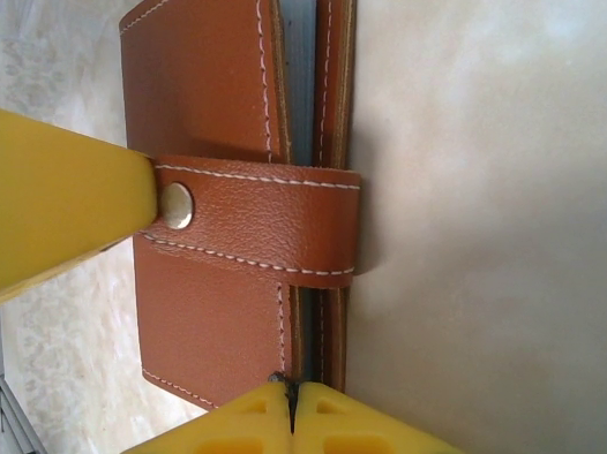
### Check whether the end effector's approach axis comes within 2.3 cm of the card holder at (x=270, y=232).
no

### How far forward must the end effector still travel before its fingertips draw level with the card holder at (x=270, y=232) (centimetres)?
0.7 cm along the approach axis.

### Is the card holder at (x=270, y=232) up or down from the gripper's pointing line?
You'd move up.

